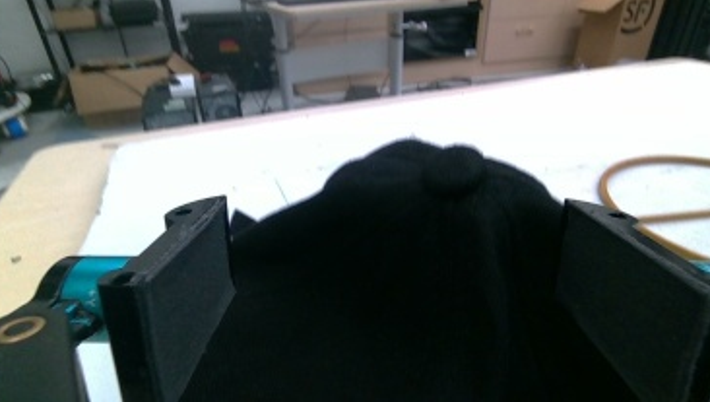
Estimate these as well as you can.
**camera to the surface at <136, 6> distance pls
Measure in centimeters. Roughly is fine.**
254 cm.

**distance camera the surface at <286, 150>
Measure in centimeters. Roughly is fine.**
39 cm.

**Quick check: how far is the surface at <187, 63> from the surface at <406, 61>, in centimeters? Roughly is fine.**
141 cm.

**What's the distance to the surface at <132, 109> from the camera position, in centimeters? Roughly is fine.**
222 cm.

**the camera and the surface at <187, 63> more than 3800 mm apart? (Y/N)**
N.

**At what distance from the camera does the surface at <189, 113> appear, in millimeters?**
1458 mm.

